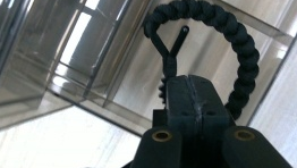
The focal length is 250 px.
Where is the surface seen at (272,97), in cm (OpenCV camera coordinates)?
(8.3, 0.9, 15.7)

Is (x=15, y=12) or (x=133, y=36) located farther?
(x=133, y=36)

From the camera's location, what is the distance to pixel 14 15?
73 millimetres

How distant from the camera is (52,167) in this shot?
7.67 inches

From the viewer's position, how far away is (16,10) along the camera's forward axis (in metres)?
0.073

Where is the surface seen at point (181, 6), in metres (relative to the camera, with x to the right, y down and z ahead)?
(0.014, -0.032, 0.101)

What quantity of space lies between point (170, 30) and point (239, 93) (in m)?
0.082

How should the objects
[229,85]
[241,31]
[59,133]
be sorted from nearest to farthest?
[241,31] < [229,85] < [59,133]

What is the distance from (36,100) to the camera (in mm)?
106

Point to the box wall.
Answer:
(69, 27)

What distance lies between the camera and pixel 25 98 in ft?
0.321

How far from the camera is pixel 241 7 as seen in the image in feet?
0.511

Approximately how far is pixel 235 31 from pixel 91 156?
14.0 centimetres

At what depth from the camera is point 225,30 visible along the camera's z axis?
0.331ft

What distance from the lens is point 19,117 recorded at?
9.8 centimetres

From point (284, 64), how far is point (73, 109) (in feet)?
0.496

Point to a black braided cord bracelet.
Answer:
(237, 36)

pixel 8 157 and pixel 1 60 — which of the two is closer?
pixel 1 60

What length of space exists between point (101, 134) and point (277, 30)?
0.141 meters
